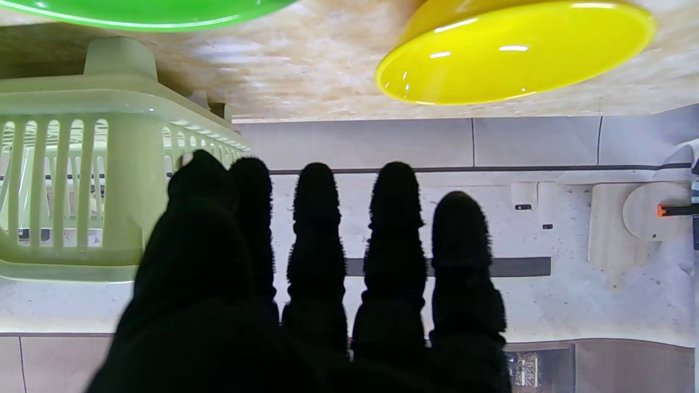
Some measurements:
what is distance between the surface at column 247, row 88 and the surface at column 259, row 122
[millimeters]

Approx. 184 mm

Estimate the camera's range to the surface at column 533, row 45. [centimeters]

Approx. 20.0 cm

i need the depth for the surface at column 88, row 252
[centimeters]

Approx. 22.3 cm

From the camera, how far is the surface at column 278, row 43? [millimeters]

Approx. 254 mm

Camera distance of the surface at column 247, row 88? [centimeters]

Approx. 36.5 cm

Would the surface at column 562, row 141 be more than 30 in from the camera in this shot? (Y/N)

N

